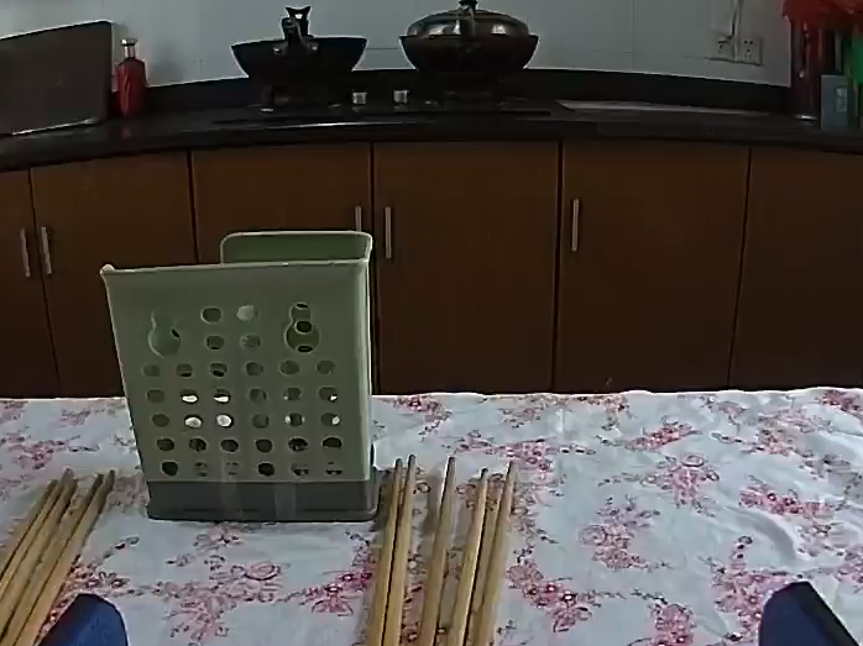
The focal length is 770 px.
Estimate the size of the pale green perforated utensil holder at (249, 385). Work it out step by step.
Actual size: about 15.6 cm
Edge pixels: (236, 234), (246, 521)
Apparent size = sqrt((246 - 236)^2 + (521 - 234)^2) = 287 px
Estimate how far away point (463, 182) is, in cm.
149.0
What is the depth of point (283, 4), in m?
1.842
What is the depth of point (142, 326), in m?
0.353
